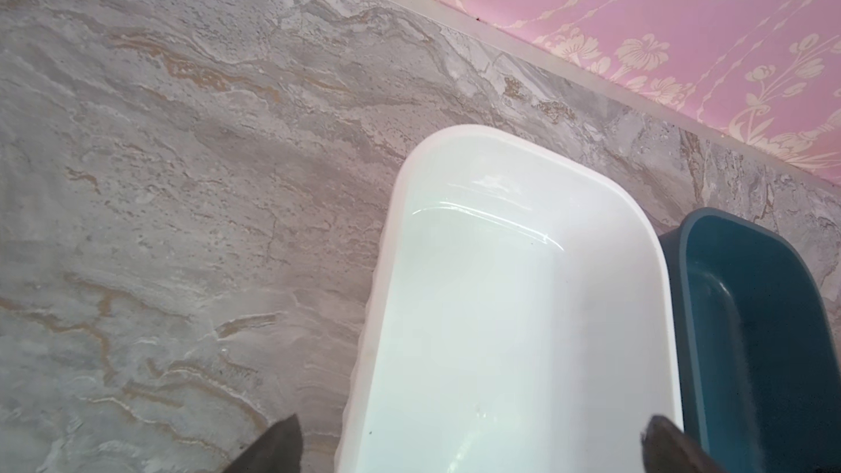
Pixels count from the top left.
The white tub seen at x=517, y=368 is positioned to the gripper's right.
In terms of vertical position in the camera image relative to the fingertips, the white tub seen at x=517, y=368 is further up.
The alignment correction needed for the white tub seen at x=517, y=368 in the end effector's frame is 2.9cm right and 9.1cm down.
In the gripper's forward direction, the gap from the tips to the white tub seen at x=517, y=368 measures 10.7cm.
